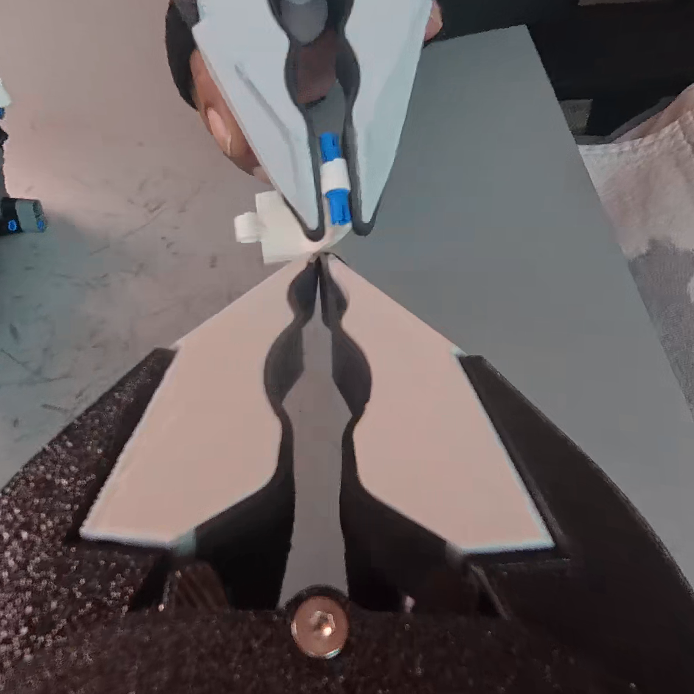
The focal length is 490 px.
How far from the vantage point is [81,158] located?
234mm

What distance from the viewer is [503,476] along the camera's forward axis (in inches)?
2.98

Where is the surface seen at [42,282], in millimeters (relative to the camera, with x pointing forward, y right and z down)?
(205, -133, -29)

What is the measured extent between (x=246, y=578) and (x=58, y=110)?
25.2cm

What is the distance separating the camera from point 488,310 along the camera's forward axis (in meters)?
0.204

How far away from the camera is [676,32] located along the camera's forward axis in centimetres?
37.5

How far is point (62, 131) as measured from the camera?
242mm

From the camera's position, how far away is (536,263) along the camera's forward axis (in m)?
0.213

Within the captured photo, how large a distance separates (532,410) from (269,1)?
12.0cm

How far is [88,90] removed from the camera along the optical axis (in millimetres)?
254

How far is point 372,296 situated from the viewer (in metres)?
0.114

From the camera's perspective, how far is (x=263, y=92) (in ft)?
0.395

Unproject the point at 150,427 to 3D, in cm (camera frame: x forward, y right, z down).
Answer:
(8.0, -3.2, 1.3)

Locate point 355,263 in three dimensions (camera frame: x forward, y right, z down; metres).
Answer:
(0.212, 0.003, -0.037)
